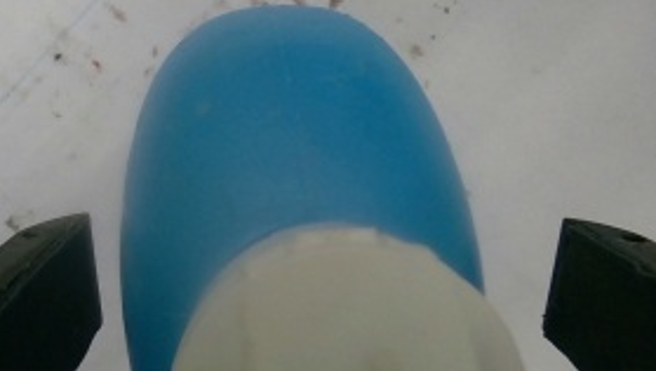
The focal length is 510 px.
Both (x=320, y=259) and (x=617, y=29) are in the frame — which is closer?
(x=320, y=259)

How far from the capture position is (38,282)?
0.07 m

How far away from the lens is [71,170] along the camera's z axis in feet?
0.70

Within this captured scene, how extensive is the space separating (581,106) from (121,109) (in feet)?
0.69

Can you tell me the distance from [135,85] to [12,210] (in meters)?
0.08

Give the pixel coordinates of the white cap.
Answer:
[346, 358]

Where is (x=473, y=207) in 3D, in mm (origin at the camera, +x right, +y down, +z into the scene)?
(67, 11, 247)

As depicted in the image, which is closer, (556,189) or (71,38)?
(71,38)

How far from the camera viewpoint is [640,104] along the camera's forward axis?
0.26 meters

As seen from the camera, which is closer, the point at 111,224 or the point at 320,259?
the point at 320,259

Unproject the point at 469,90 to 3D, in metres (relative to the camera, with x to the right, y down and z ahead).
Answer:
(0.063, -0.043, 0.243)

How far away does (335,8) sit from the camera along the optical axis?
0.23 m

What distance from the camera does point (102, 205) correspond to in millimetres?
216

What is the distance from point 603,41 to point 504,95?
5.3 centimetres

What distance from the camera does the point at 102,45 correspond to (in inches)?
8.41

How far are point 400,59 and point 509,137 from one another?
0.205 feet

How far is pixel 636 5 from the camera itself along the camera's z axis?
0.25 m

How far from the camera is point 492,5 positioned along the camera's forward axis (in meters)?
0.24
